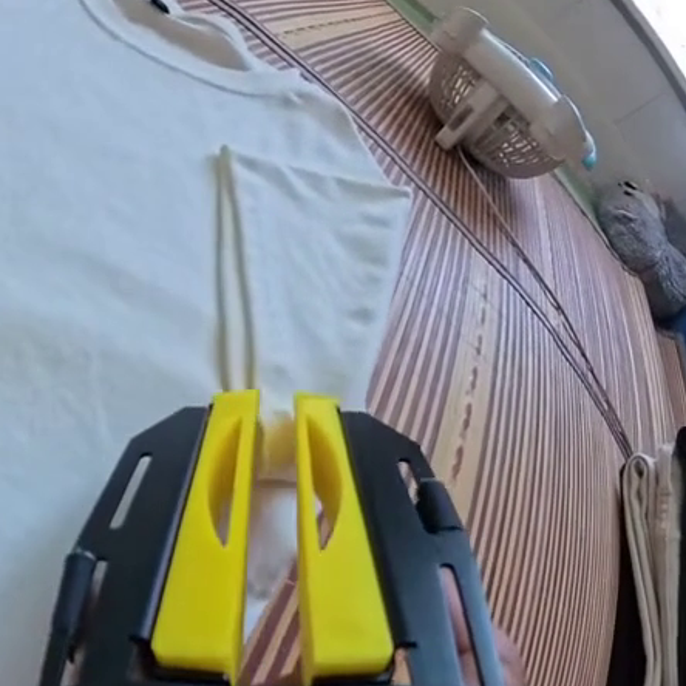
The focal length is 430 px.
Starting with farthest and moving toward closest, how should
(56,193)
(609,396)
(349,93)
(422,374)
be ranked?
(609,396)
(349,93)
(422,374)
(56,193)

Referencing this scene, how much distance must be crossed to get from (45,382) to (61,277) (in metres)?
0.071

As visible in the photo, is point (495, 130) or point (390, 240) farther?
point (495, 130)

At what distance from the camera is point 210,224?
325 mm

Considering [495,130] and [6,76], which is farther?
[495,130]

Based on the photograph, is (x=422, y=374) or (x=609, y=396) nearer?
(x=422, y=374)

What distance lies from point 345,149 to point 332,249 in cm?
16.8

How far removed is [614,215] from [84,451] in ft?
6.833

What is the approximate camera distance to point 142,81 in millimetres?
342

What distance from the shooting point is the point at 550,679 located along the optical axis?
382mm

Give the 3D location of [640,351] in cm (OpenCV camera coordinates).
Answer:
(97.2, 0.1, 125.3)

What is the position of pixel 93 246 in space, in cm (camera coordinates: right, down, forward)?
(-16.4, -6.9, 25.6)

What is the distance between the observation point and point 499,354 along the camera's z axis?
1.807 ft

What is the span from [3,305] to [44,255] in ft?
0.143

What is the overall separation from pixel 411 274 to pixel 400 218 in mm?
65

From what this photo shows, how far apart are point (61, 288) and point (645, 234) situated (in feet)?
6.810

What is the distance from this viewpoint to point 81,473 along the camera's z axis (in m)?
0.201

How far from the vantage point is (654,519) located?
0.606m

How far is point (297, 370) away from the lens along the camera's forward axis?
0.307m

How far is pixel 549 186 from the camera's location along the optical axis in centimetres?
132.4

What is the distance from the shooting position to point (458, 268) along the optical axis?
1.890ft

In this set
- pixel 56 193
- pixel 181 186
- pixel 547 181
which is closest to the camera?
pixel 56 193

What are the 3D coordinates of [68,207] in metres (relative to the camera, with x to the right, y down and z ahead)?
(-0.184, -0.099, 0.254)
